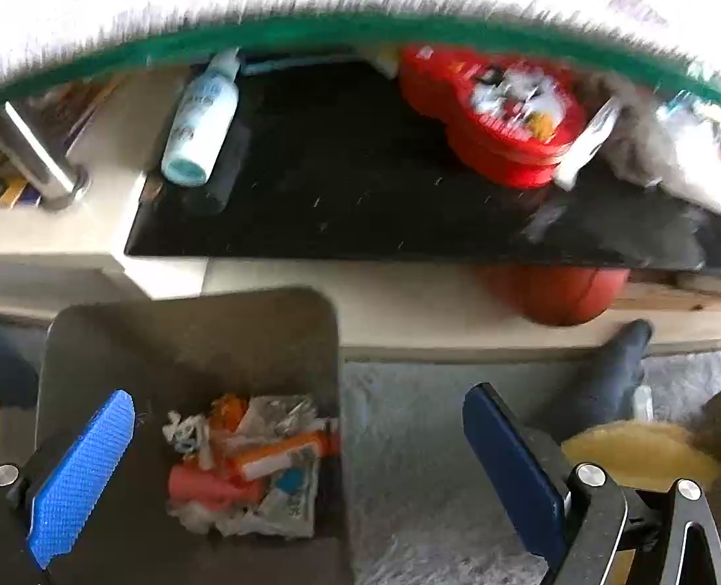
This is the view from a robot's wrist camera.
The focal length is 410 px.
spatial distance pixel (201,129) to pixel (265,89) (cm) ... 9.9
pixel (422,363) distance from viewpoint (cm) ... 44.3
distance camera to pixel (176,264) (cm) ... 34.8
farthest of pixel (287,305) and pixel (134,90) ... pixel (134,90)
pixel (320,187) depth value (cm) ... 28.2
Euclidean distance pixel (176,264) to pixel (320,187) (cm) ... 16.3
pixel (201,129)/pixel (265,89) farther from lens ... pixel (265,89)
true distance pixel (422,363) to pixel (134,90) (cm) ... 42.3
